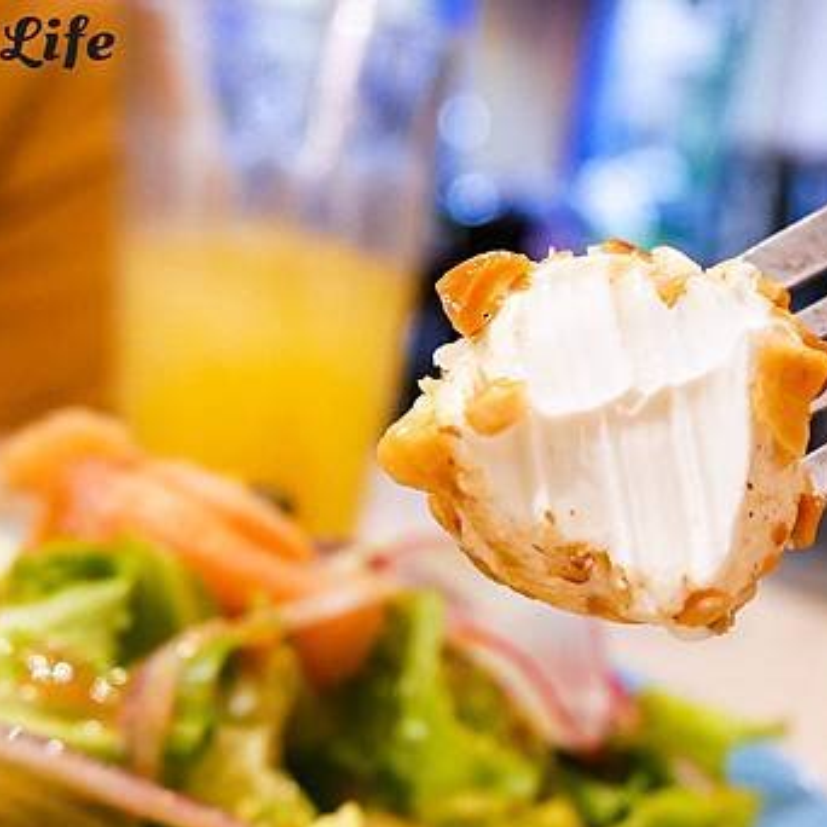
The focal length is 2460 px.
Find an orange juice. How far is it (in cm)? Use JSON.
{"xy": [264, 356], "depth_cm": 52.3}
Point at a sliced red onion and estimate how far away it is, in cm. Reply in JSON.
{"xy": [39, 762], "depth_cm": 30.9}
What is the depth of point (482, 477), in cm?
23.4
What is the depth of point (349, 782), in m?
0.373
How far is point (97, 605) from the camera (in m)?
0.339
